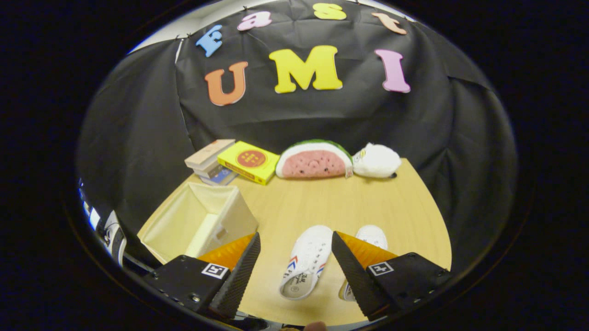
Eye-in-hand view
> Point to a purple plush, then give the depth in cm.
not in frame
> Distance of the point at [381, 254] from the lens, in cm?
8.3
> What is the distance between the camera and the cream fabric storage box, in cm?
37.0
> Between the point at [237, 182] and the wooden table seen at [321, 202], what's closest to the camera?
wooden table seen at [321, 202]
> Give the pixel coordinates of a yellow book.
[248, 162]
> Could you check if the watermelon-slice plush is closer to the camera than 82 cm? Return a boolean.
true
